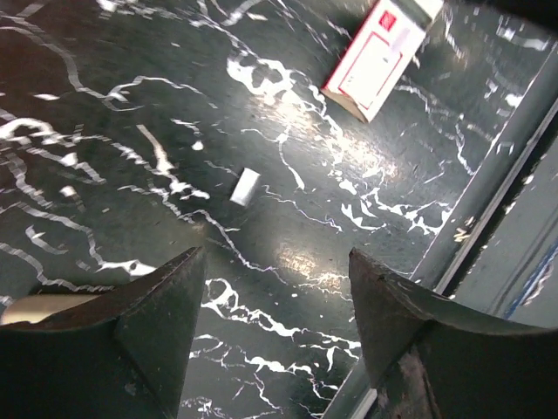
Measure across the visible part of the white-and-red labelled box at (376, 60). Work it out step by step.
Real size: about 4.0 cm
Edges: (350, 44), (400, 75)
Size in pixels = sqrt((400 - 350)^2 + (75 - 44)^2) = 59 px
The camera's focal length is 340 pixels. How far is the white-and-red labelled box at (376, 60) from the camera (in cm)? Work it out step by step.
Distance from the camera = focal length * real size / size in pixels = 340 * 4.0 / 59 = 23.1 cm
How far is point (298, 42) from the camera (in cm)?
22.4
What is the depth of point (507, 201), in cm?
27.9
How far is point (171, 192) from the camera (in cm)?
23.4
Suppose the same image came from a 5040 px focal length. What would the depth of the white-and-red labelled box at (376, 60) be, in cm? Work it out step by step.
Distance from the camera = focal length * real size / size in pixels = 5040 * 4.0 / 59 = 341.7 cm
